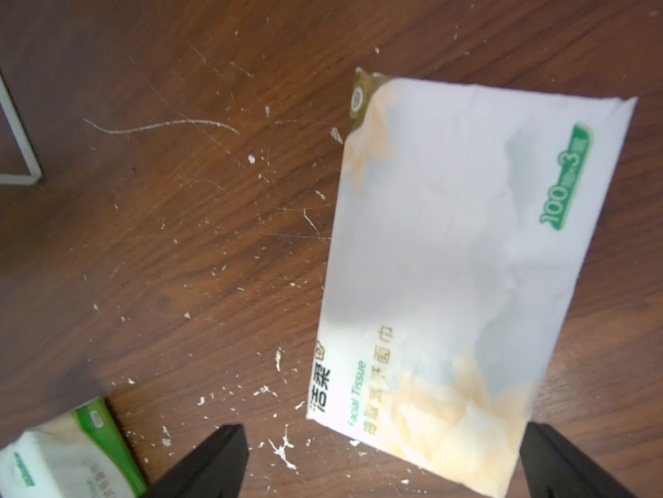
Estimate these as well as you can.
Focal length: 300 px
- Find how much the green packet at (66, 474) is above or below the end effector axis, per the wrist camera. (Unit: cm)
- down: 15.6 centimetres
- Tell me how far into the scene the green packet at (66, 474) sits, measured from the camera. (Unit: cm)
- 24.2 centimetres
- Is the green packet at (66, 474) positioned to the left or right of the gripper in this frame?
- left
